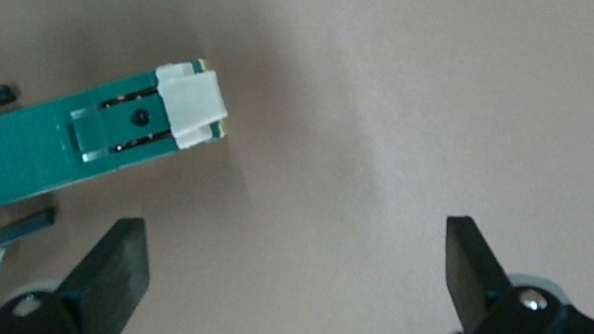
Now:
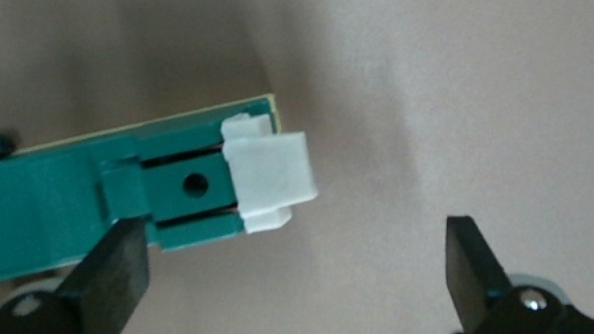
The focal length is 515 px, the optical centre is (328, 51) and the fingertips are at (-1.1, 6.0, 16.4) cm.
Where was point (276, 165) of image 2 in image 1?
[196, 96]
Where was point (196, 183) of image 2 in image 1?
[141, 116]
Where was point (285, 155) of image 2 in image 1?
[202, 87]
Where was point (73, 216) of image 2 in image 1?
[54, 153]
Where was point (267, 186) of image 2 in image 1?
[190, 111]
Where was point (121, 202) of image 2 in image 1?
[88, 137]
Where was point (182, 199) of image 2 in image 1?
[131, 129]
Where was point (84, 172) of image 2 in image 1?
[60, 118]
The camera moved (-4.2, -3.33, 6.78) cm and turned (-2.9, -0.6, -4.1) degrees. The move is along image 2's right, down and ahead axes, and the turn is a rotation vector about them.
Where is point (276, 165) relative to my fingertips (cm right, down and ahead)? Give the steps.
Match in image 1: (196, 96)
Lens distortion: small
With the camera's turn undone = (196, 96) rotated by (2.9, 0.6, 4.1) degrees = (200, 60)
Parallax in y = 60 − 165 = -105 px
Pixels from centre = 60 − 51 = 9 px
Depth = (focal length × move down − pixels from centre × move ahead) / parallax = (515 × (-3.33) − 9 × 6.78) / (-105) = (-1714.95 − 61.02) / (-105) = -1775.97 / (-105) = 16.9 cm
Right of the camera = (x − centre x) × depth / focal length = (276 − 328) × 16.9 / 515 = -1.7 cm
Down from the camera = (y − centre y) × depth / focal length = (165 − 51) × 16.9 / 515 = 3.7 cm
From the fingertips = (right, down, depth) − fingertips = (-1.7, 3.7, 16.9) − (-1.1, 6.0, 16.4) = (-0.6, -2.3, 0.5) cm
Would closing now pinch that exact spot? no
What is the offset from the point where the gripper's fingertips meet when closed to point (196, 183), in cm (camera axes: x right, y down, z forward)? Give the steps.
Match in image 1: (141, 116)
Lens distortion: small
With the camera's turn undone = (141, 116) rotated by (2.9, 0.6, 4.1) degrees = (145, 76)
Parallax in y = 76 − 183 = -107 px
Pixels from centre = 76 − 51 = 25 px
Depth = (focal length × move down − pixels from centre × move ahead) / parallax = (515 × (-3.33) − 25 × 6.78) / (-107) = (-1714.95 − 169.5) / (-107) = -1884.45 / (-107) = 17.6 cm
Right of the camera = (x − centre x) × depth / focal length = (196 − 328) × 17.6 / 515 = -4.5 cm
Down from the camera = (y − centre y) × depth / focal length = (183 − 51) × 17.6 / 515 = 4.5 cm
From the fingertips = (right, down, depth) − fingertips = (-4.5, 4.5, 17.6) − (-1.1, 6.0, 16.4) = (-3.4, -1.5, 1.2) cm
Would closing now pinch that exact spot? maybe
